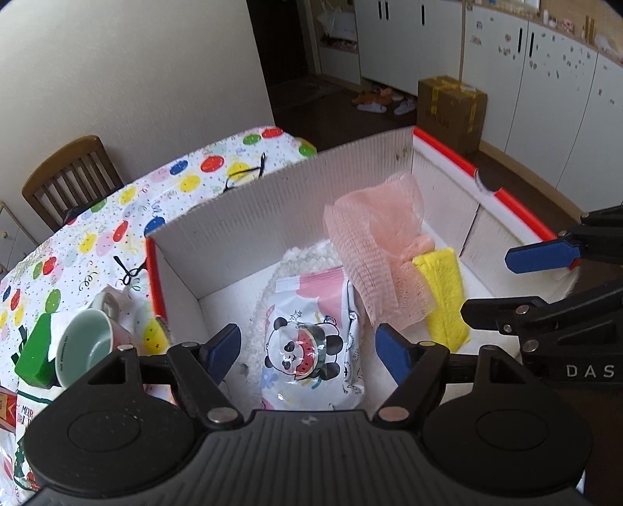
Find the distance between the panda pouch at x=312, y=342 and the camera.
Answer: 20.0 cm
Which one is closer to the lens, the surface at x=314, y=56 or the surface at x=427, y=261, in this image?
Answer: The surface at x=427, y=261
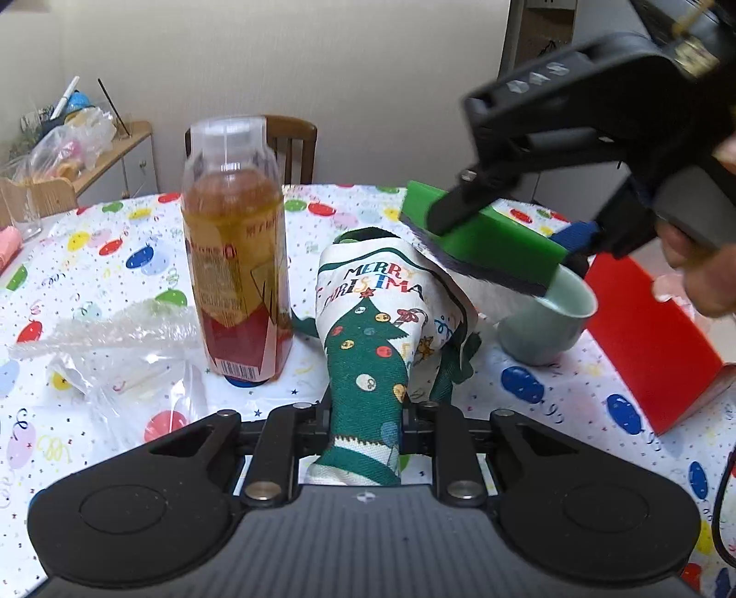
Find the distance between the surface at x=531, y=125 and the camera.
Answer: 9.2 cm
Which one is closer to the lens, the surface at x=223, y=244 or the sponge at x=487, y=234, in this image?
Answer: The sponge at x=487, y=234
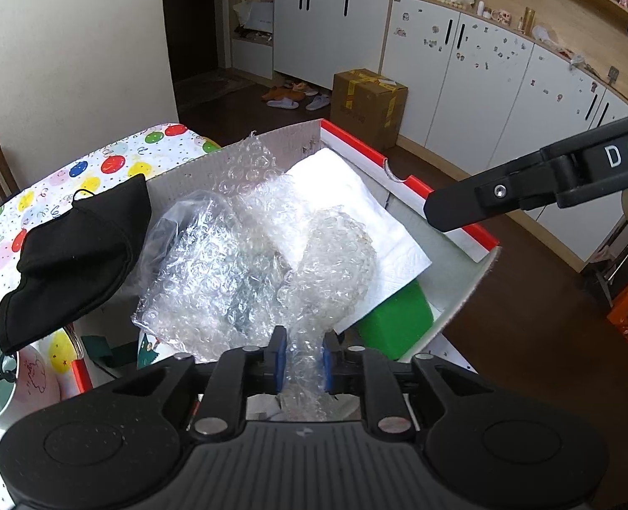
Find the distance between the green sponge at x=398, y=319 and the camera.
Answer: 20.5 cm
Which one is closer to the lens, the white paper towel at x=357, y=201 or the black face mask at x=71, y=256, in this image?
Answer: The black face mask
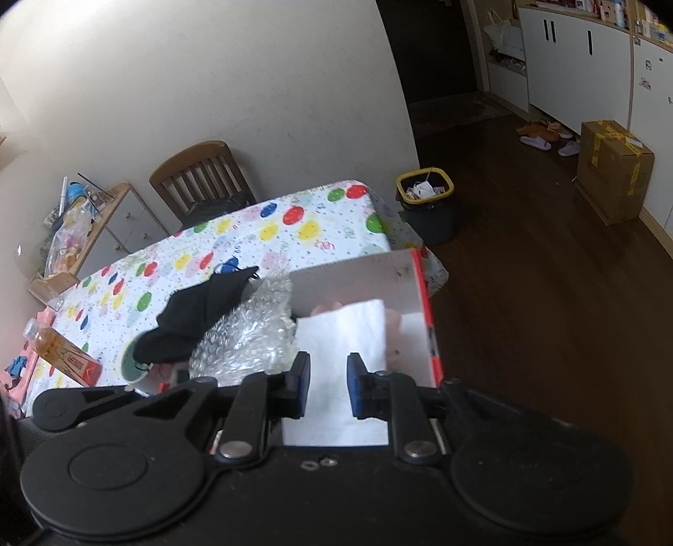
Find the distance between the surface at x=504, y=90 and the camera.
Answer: 191.8 cm
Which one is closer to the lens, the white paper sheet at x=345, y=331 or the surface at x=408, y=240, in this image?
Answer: The white paper sheet at x=345, y=331
